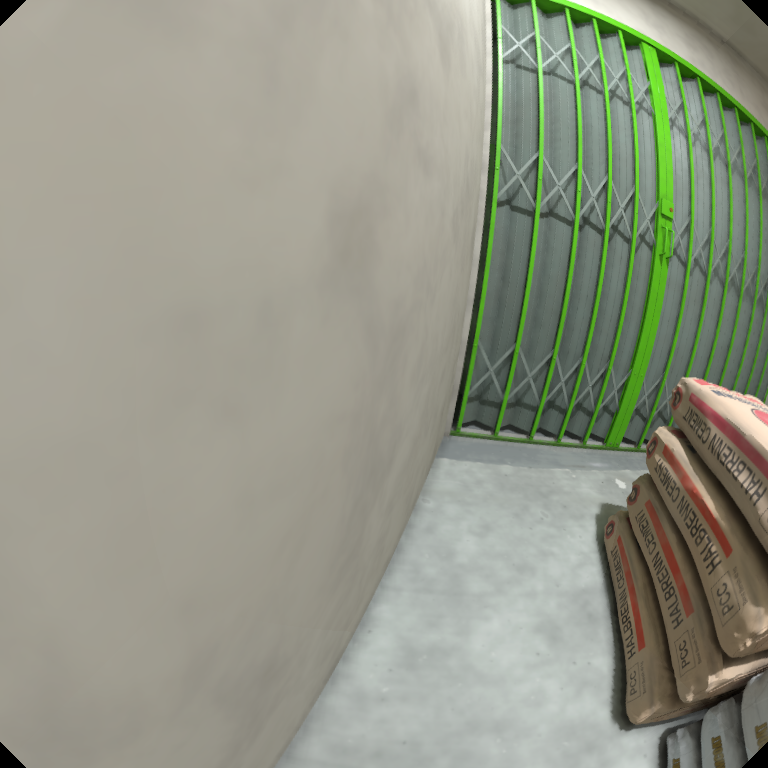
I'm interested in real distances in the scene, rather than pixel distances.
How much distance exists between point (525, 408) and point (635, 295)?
78.9cm

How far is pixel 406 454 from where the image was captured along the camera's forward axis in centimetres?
58.4

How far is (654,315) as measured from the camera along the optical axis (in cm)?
106.4

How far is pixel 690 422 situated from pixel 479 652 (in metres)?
0.709

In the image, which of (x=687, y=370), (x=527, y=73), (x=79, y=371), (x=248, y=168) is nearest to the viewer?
(x=79, y=371)

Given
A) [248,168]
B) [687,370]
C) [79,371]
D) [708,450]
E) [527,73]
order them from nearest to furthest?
1. [79,371]
2. [248,168]
3. [708,450]
4. [527,73]
5. [687,370]

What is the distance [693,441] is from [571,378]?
0.843 m

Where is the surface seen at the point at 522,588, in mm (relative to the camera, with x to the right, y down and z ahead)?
(359, 530, 646)

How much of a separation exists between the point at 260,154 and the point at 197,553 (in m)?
0.185

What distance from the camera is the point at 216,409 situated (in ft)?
0.406

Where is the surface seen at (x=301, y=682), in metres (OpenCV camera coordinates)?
(-0.111, 0.401, 0.279)

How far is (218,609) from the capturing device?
0.437 ft

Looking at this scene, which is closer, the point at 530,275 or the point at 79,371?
the point at 79,371

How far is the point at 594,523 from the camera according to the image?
0.855 metres

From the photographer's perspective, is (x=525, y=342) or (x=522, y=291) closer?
(x=522, y=291)

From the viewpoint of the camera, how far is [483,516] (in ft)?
2.990

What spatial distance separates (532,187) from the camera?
101.3cm

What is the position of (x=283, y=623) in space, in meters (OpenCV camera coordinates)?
(-0.089, 0.212, 0.214)

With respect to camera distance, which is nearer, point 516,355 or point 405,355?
point 405,355

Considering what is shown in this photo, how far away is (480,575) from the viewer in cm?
69.5

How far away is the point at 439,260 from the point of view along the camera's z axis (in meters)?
0.508

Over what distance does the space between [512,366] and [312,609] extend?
1.193 m

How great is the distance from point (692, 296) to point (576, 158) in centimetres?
95.0
